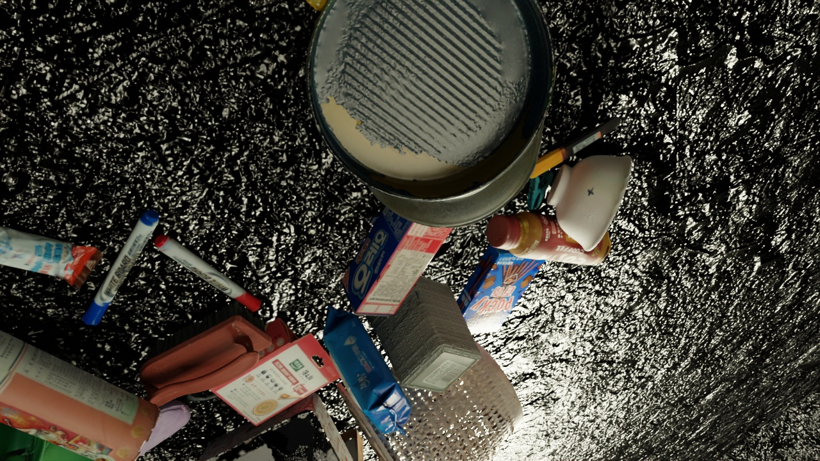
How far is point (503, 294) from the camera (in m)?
0.782
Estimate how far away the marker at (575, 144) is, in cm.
66.7
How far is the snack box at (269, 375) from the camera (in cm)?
70.5
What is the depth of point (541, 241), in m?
0.703
